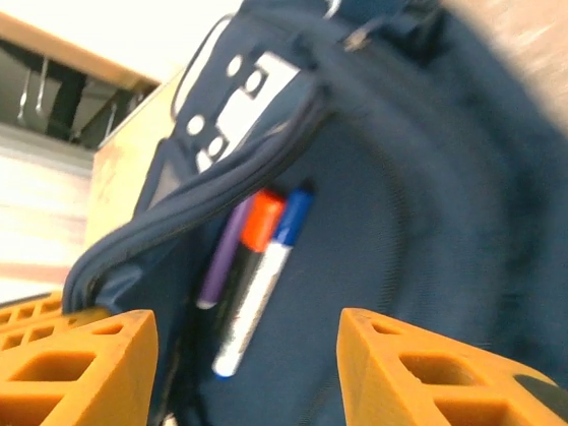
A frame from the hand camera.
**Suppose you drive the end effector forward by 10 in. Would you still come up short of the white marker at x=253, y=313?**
no

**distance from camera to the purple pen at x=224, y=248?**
around 11.1 in

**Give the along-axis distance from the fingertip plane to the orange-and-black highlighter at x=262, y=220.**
around 6.2 in

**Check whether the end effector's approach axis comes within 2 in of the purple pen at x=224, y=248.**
no

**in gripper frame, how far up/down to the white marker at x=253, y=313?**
down 4.5 in

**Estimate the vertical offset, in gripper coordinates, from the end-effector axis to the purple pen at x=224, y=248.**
down 3.6 in

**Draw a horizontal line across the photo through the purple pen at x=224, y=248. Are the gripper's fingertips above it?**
no

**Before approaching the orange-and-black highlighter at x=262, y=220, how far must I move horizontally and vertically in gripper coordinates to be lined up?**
right 0.3 in, then down 2.5 in

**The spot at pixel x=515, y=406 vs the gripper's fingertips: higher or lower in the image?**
lower

